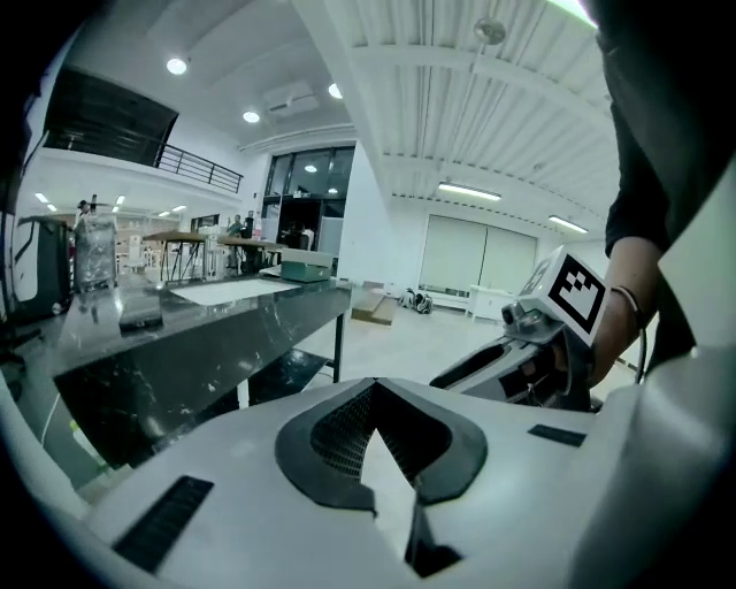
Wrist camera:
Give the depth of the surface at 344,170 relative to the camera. Roughly 484.7 centimeters from the viewpoint.
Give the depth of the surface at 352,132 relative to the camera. Roughly 412.0 centimeters from the viewpoint.
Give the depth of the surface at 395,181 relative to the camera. Roughly 357.2 centimeters from the viewpoint.
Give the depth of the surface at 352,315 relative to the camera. Roughly 291.2 centimeters from the viewpoint.
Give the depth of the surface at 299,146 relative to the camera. Roughly 458.0 centimeters from the viewpoint.
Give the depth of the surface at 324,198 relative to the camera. Roughly 506.1 centimeters from the viewpoint.
